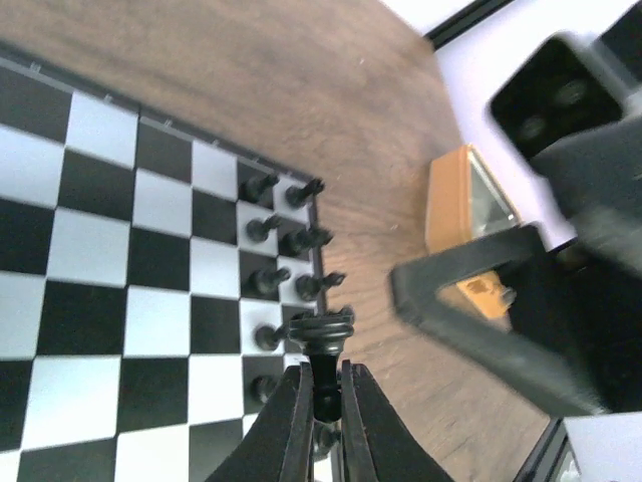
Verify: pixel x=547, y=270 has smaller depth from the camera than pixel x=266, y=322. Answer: yep
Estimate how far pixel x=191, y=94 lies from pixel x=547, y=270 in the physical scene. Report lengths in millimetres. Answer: roughly 243 mm
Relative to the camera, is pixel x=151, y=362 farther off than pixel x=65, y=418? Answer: yep
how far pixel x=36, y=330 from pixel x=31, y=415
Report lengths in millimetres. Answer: roughly 31 mm
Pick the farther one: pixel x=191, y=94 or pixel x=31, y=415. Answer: pixel x=191, y=94
